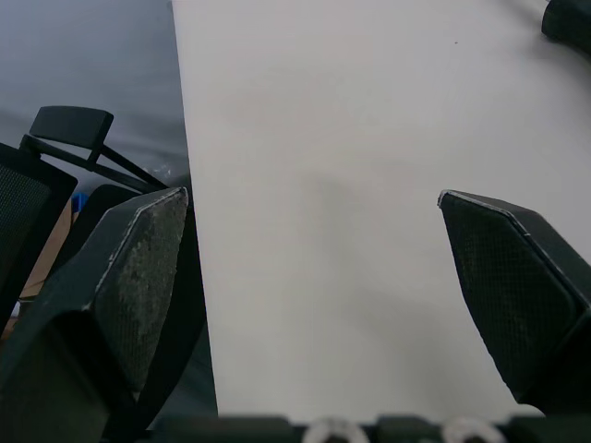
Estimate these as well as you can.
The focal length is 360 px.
Question: Which has the larger depth value, the surface at 126,337 or the surface at 177,198?
Answer: surface at 177,198

Question: Estimate the distance between the camera and the surface at 526,390. Use m. Number only.
Answer: 0.065

Question: is the surface at 132,300 more distant from the lens than the surface at 56,202
Answer: no

Question: At what distance from the camera does the surface at 547,339 appear in m? Number only.
Answer: 0.061

Question: Find the depth of the surface at 176,218. Use m. Number only.
Answer: 0.091

